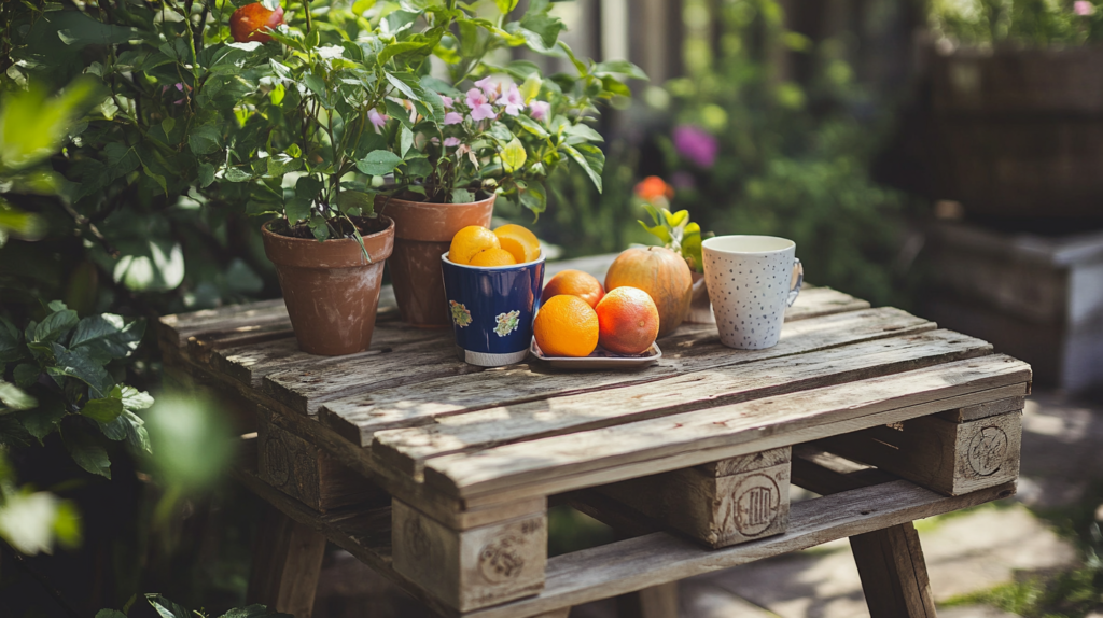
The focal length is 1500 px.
* **the large terracotta pot at <331, 288> est. width (cm):** 11
* **the blue ceramic cup est. width (cm):** 10
* **the white speckled mug est. width (cm):** 9
* **the white ceramic tray distance to camera (cm):** 145
* **the yellow-orange fruit at <655, 281> size along longest axis (cm):** 9
